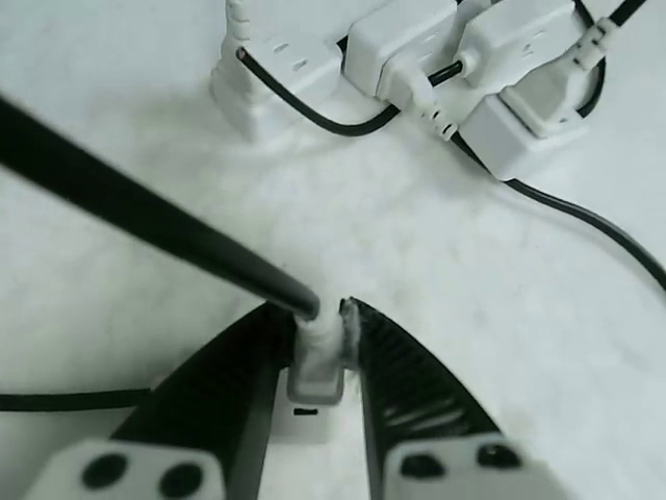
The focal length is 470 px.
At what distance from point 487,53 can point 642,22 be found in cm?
12.8

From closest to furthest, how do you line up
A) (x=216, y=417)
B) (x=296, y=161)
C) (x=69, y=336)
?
(x=216, y=417) < (x=69, y=336) < (x=296, y=161)

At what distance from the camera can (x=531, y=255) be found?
0.191 meters

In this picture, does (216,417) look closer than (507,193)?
Yes

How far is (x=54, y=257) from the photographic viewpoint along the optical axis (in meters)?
0.171

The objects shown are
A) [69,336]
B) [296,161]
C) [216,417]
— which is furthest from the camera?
[296,161]

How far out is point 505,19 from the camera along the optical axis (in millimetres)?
205

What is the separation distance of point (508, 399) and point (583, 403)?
0.090 feet

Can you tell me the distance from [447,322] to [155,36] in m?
0.185

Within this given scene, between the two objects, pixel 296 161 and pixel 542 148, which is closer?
pixel 542 148

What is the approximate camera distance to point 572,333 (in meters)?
0.179

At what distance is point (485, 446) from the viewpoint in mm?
81

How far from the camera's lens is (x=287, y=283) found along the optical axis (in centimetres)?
9.0

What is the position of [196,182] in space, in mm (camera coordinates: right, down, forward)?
(-59, -27, 190)

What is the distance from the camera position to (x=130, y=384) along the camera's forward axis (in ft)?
0.509

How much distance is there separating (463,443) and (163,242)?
6.0 centimetres

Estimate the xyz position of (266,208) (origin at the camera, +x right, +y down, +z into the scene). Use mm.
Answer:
(-30, -17, 188)

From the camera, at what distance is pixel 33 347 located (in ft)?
0.517

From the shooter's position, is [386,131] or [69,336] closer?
[69,336]

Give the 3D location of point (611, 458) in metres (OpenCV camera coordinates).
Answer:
(0.092, 0.071, 0.161)

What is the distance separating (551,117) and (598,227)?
0.194ft

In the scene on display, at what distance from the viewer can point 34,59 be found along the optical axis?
0.684ft

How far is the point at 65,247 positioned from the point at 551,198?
0.626 feet
